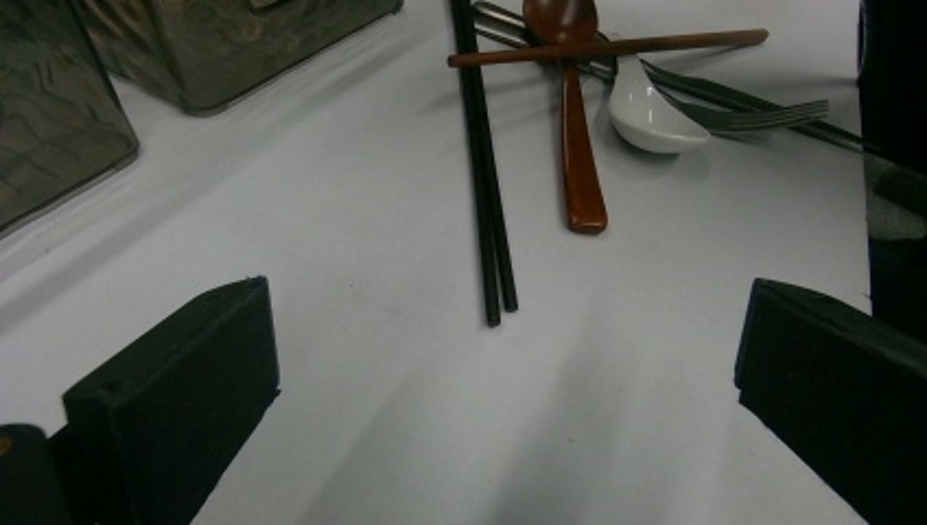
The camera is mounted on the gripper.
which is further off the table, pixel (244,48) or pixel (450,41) Pixel (244,48)
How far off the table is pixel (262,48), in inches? 0.7 inches
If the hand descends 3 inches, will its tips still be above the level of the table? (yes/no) No
